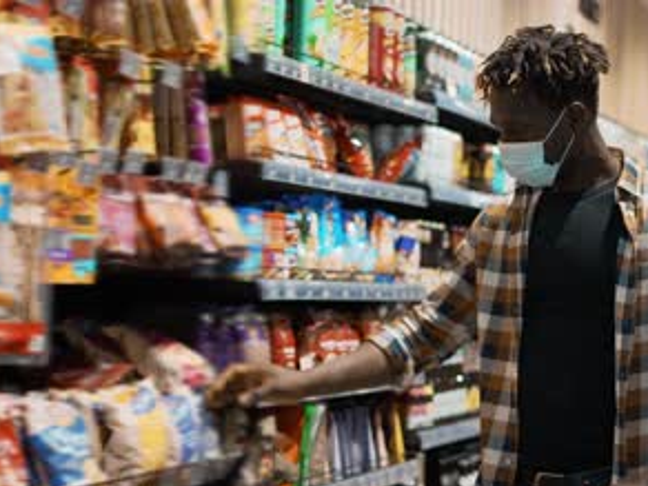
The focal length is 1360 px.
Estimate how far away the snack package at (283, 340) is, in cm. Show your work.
Opposite edges: (281, 314), (284, 367)
Physical size ≈ 16.3 cm
Size in pixels = √((284 - 281)² + (367 - 314)²) = 53 px
Distance = focal length · physical size / size in pixels = 1360 · 16.3 / 53 = 418.3 cm
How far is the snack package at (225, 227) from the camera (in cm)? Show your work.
Opposite edges: (206, 200), (237, 255)
Physical size ≈ 14.2 cm
Size in pixels = √((237 - 206)² + (255 - 200)²) = 63 px
Distance = focal length · physical size / size in pixels = 1360 · 14.2 / 63 = 306.5 cm
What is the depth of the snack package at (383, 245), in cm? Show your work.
Opposite edges: (381, 211), (381, 279)
Physical size ≈ 23.8 cm
Size in pixels = 279 - 211 = 68 px
Distance = focal length · physical size / size in pixels = 1360 · 23.8 / 68 = 476.0 cm
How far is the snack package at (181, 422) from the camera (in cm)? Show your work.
Opposite edges: (176, 392), (196, 461)
Physical size ≈ 14.5 cm
Size in pixels = √((196 - 176)² + (461 - 392)²) = 72 px
Distance = focal length · physical size / size in pixels = 1360 · 14.5 / 72 = 273.9 cm
